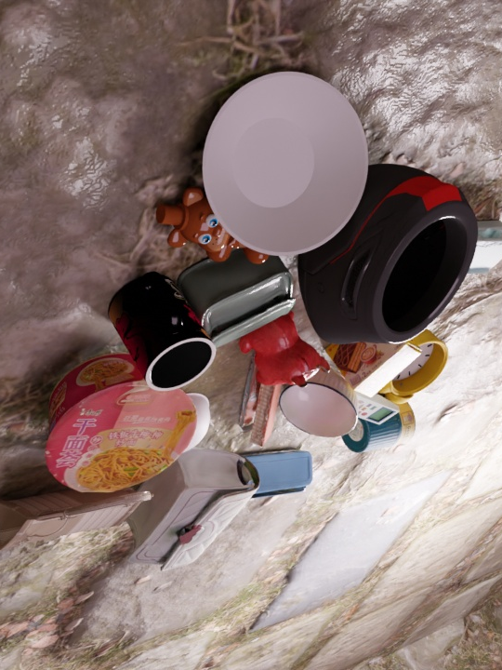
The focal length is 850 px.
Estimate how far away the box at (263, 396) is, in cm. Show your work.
Edge pixels: (252, 355), (262, 446)
Real size ≈ 13.1 cm
Size in the image = sqrt((262 - 252)^2 + (446 - 355)^2) = 92 px
Depth = focal length * real size / size in the image = 850 * 13.1 / 92 = 121.0 cm
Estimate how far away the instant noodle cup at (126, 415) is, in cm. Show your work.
Edge pixels: (51, 425), (208, 424)
Real size ≈ 18.4 cm
Size in the image = sqrt((208 - 51)^2 + (425 - 424)^2) = 157 px
Depth = focal length * real size / size in the image = 850 * 18.4 / 157 = 99.6 cm
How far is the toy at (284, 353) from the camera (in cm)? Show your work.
Edge pixels: (266, 324), (301, 386)
Real size ≈ 9.0 cm
Size in the image = sqrt((301 - 266)^2 + (386 - 324)^2) = 71 px
Depth = focal length * real size / size in the image = 850 * 9.0 / 71 = 107.7 cm
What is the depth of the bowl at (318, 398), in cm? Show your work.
Edge pixels: (278, 402), (356, 402)
Real size ≈ 11.4 cm
Size in the image = 356 - 278 = 78 px
Depth = focal length * real size / size in the image = 850 * 11.4 / 78 = 124.2 cm
